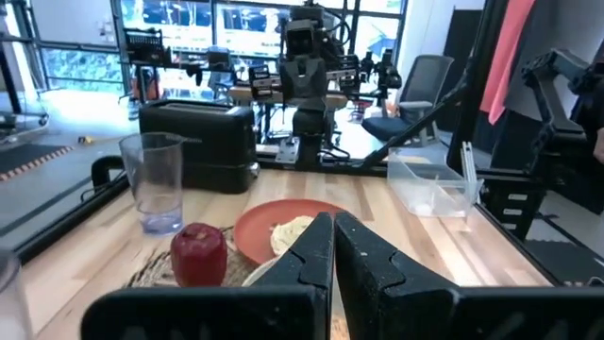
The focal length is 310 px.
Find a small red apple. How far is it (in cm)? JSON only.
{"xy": [198, 246], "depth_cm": 33.1}
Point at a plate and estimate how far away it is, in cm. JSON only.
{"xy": [274, 212], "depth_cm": 51.6}
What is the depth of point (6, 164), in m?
2.57
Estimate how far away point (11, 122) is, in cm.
332.2
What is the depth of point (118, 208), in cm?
54.4
